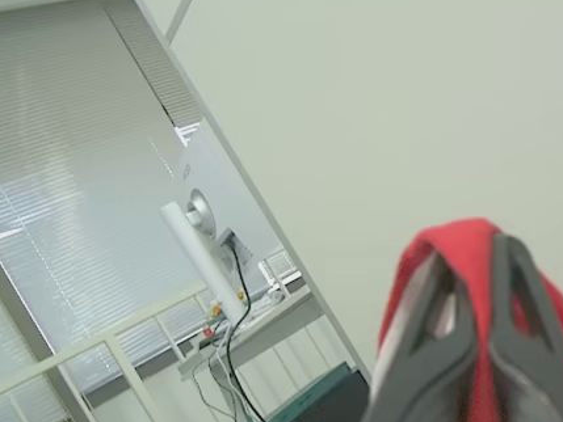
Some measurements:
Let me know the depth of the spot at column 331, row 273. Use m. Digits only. 1.078
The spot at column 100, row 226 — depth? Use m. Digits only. 3.088
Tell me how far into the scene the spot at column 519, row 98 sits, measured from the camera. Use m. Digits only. 0.698
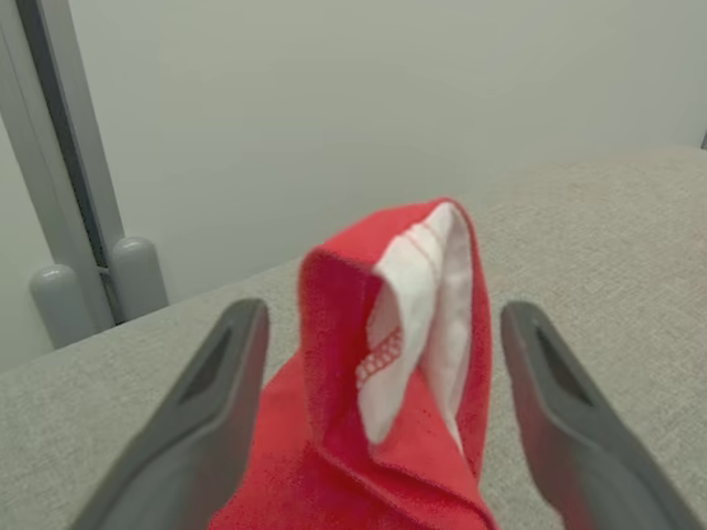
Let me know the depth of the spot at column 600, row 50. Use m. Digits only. 0.808
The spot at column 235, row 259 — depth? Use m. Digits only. 0.660
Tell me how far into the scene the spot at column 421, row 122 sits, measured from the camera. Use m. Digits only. 0.700
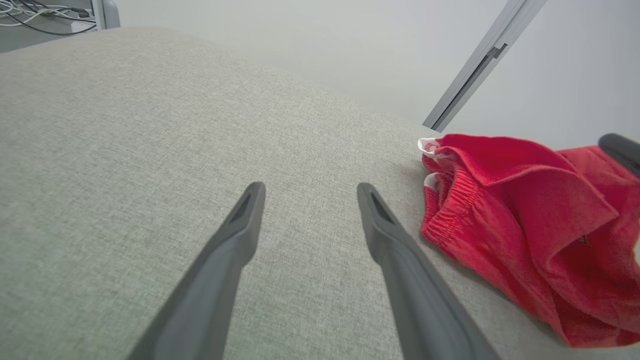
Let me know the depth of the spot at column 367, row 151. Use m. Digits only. 0.269
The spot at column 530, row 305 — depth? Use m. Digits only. 0.172
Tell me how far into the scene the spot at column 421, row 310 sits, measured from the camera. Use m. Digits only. 0.057
